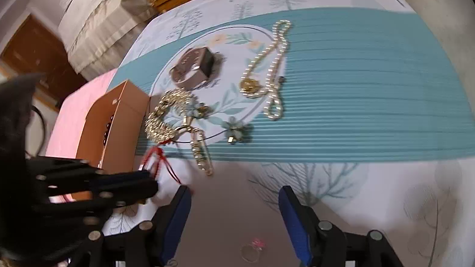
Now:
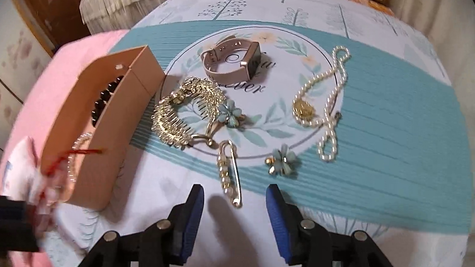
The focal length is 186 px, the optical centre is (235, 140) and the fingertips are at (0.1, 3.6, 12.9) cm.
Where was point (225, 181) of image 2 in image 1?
[198, 158]
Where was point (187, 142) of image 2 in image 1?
[174, 135]
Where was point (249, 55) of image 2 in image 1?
[201, 59]
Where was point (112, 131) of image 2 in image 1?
[119, 151]
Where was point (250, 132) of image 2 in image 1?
[212, 117]
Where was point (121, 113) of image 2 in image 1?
[122, 135]
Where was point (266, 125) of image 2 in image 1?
[223, 108]
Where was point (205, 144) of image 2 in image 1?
[186, 133]
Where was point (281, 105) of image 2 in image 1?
[233, 89]
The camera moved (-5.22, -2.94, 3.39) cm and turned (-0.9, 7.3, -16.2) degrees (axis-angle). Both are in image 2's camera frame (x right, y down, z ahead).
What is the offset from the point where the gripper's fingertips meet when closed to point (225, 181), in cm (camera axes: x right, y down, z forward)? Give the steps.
In image 1: (198, 158)
Lens distortion: small
With the camera's turn undone = (198, 158) rotated by (0.9, -7.3, 16.2) degrees = (170, 141)
Parallax in x = 170 - 225 = -55 px
Pixels from centre = 170 - 235 = -65 px
Depth = (focal length * move right - pixels from centre * move ahead) / parallax = (186 * (-5.22) - (-65) * 3.39) / (-55) = (-970.92 - (-220.35)) / (-55) = -750.57 / (-55) = 13.6 cm
Right of the camera = (x - centre x) * depth / focal length = (225 - 235) * 13.6 / 186 = -0.7 cm
Down from the camera = (y - centre y) * depth / focal length = (181 - 140) * 13.6 / 186 = 3.0 cm
Offset = (right, down, depth) - fingertips = (-0.7, 3.0, 13.6) - (0.1, 3.6, 12.9) = (-0.8, -0.6, 0.7) cm
Is that point where the fingertips would close? maybe
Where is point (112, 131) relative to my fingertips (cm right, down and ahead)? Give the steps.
In image 1: (119, 151)
Lens distortion: too large to triangulate
Estimated depth ≈ 14.5 cm
Right of the camera ≈ -11.4 cm
Down from the camera ≈ -0.9 cm
Offset = (right, down, depth) - fingertips = (-11.4, -0.9, 14.5) - (0.1, 3.6, 12.9) = (-11.5, -4.5, 1.6) cm
Is that point where the fingertips would close? no
